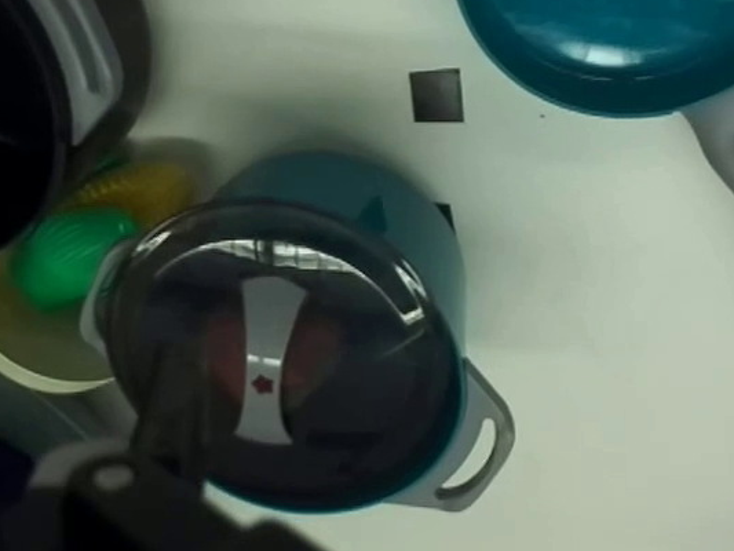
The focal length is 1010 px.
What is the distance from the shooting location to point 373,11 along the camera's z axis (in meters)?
0.36

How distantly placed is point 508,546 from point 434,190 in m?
0.18

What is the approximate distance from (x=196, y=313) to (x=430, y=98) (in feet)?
0.40

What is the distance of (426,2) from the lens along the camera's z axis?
35.2 centimetres

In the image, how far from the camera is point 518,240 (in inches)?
15.47

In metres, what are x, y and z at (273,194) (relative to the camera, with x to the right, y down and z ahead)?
(-0.031, -0.026, 0.328)

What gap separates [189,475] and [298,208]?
0.568 feet

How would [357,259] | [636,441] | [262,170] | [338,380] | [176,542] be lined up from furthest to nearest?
[636,441] → [262,170] → [338,380] → [357,259] → [176,542]

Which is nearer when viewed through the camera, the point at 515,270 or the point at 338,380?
the point at 338,380

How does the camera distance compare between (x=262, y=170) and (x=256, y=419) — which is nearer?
(x=256, y=419)

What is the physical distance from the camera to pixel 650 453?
433 mm

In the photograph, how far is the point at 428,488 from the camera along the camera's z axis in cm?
34.8

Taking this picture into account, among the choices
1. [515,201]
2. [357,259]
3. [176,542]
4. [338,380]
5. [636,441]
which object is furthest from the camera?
[636,441]

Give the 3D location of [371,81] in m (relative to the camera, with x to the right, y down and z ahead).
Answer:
(0.001, -0.071, 0.369)

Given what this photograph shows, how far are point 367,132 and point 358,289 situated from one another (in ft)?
0.31

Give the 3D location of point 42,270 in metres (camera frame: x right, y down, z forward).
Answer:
(-0.122, -0.002, 0.370)

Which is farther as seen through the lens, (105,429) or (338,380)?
(105,429)

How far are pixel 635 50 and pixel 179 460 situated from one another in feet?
0.87

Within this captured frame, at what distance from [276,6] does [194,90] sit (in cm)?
4.6

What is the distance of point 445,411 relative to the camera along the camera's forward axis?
32.8 centimetres

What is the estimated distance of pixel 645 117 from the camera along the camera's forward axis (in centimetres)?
33.6

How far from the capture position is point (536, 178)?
38.0 cm

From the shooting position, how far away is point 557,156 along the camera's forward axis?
14.76 inches
